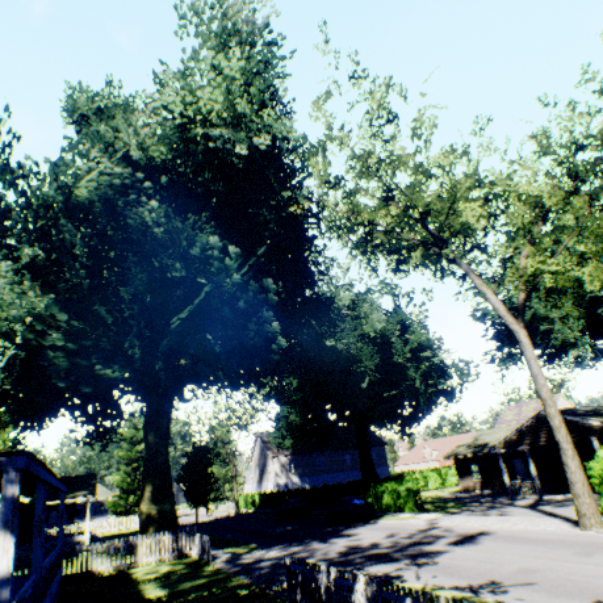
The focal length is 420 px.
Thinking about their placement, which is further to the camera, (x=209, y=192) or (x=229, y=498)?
(x=229, y=498)

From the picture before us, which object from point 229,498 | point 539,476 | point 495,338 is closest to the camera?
point 539,476

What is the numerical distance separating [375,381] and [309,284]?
2293 centimetres

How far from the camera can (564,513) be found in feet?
72.8

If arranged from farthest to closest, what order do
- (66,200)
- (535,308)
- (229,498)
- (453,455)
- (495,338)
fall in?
(229,498)
(495,338)
(453,455)
(535,308)
(66,200)

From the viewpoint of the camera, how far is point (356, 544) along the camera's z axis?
2053 centimetres

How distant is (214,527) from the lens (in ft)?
130

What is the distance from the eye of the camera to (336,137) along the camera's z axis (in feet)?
64.7

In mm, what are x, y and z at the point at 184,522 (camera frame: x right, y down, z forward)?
(-15259, 28841, 52486)

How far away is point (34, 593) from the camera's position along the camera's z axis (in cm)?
939

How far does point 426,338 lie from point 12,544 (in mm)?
48865

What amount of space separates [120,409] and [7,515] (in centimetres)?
2815

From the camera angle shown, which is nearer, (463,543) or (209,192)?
(463,543)

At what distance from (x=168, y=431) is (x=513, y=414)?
222ft

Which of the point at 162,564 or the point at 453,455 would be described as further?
the point at 453,455

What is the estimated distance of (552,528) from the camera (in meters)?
18.2

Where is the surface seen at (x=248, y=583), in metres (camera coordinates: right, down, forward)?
(-2.00, 10.75, 15.23)

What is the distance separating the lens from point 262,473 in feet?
212

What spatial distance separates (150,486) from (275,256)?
64.6 ft

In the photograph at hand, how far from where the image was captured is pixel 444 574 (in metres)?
13.1

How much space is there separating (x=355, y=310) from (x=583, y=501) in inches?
1326

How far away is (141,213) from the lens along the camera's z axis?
18102 mm

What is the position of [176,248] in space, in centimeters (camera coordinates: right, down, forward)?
(-554, -226, 1861)
